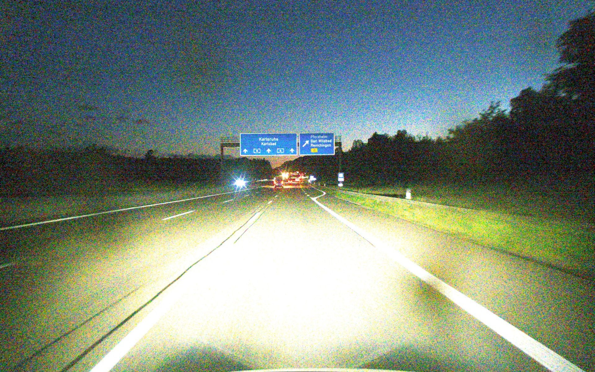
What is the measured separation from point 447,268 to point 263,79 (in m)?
72.9

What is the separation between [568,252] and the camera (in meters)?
10.7

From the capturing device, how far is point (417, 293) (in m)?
6.95

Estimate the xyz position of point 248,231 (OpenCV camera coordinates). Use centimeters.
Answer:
(-164, 140, 1507)

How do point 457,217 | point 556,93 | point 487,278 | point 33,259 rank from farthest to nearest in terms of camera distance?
point 556,93, point 457,217, point 33,259, point 487,278

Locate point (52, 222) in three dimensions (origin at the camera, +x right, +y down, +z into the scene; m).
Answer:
(-8.59, 1.29, 17.20)

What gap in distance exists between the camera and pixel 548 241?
11707mm

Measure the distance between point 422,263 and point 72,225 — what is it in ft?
38.4

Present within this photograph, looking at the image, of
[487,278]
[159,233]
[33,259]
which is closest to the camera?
[487,278]

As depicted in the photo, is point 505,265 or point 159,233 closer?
point 505,265

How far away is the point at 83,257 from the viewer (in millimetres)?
9624

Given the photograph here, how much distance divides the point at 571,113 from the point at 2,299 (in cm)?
4388

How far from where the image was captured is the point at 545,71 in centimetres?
4735

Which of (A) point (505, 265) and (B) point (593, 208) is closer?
(A) point (505, 265)

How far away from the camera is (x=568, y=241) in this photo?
10.7 meters

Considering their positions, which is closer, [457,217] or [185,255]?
[185,255]

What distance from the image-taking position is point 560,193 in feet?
54.5

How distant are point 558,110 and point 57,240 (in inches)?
2111

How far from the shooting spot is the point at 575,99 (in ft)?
165

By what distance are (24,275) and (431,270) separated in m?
6.68

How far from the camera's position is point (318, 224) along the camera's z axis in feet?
59.0

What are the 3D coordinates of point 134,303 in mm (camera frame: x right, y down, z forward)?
(-2045, 1403, 6092)

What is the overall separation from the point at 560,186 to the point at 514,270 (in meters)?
10.8
